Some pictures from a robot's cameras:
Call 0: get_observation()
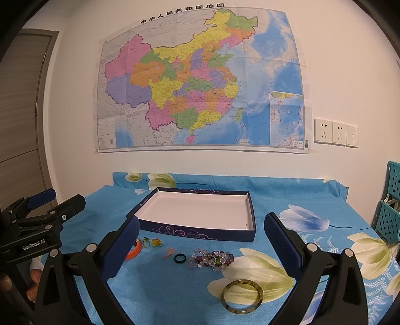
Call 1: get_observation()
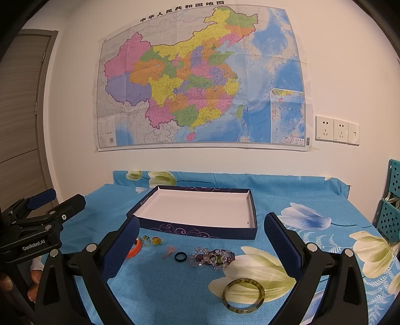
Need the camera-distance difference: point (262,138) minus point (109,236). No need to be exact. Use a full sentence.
The depth of point (262,138) minus the depth of point (109,236) comes out to 40 cm.

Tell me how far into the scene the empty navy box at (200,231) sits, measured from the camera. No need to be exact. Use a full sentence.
Looking through the camera, the empty navy box at (200,231) is about 29 cm away.

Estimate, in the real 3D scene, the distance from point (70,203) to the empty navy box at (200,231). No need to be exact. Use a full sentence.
The 3D distance between point (70,203) and the empty navy box at (200,231) comes to 24 cm.

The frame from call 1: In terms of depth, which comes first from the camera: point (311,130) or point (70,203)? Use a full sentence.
In the depth comparison of point (311,130) and point (70,203), the closer one is point (70,203).

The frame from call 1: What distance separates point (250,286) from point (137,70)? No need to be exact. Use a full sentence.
Measured point to point, point (250,286) and point (137,70) are 75 cm apart.

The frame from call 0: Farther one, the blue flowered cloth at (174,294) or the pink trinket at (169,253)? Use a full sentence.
Between the blue flowered cloth at (174,294) and the pink trinket at (169,253), the object deeper in the scene is the pink trinket.

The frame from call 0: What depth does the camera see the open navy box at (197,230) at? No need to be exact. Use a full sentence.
The open navy box at (197,230) appears at a camera distance of 30 cm.

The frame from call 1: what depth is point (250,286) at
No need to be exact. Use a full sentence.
The range from the camera to point (250,286) is 18 cm.

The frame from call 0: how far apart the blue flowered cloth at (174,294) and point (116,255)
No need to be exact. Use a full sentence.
The segment joining the blue flowered cloth at (174,294) and point (116,255) has a length of 18 cm.

